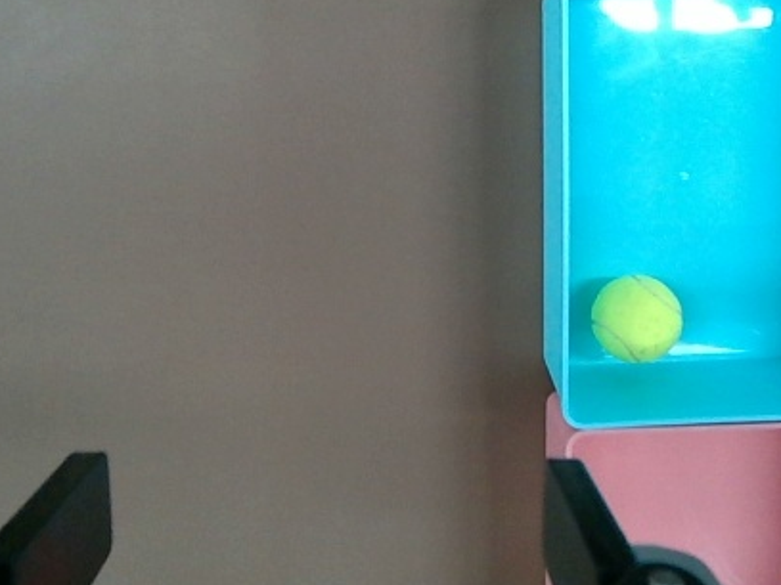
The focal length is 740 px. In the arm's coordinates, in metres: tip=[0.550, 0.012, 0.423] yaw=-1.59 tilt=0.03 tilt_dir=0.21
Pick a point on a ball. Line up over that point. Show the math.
Ball: pixel (636, 320)
Going straight down, the gripper lands at: (367, 235)
Offset right in the picture ~ 0.197 m
Offset up in the picture ~ -0.058 m
Picture right, in the arm's axes = (cos(yaw), sin(yaw)) = (cos(-1.59), sin(-1.59)) = (-0.019, -1.000)
Picture up, in the arm's axes = (-sin(yaw), cos(yaw)) = (1.000, -0.019)
Move = offset right * picture right + offset up * picture up = 0.197 * (-0.019, -1.000) + (-0.058) * (1.000, -0.019) = (-0.062, -0.196) m
New position = tip + move = (0.550, 0.012) + (-0.062, -0.196) = (0.488, -0.184) m
Distance to move = sqrt((-0.062)**2 + (-0.196)**2) = 0.206 m
Lined up to begin with (within 0.02 m)? 0.206 >= 0.02, so no
